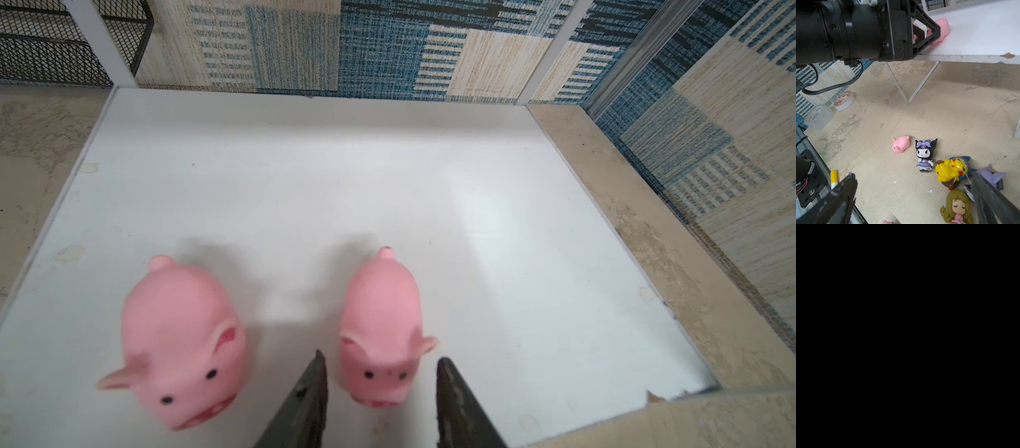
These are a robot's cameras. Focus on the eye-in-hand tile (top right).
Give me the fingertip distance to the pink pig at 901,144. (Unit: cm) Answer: 21 centimeters
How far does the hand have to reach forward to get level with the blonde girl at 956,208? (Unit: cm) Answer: 4 centimeters
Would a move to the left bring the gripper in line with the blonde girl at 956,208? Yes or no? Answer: no
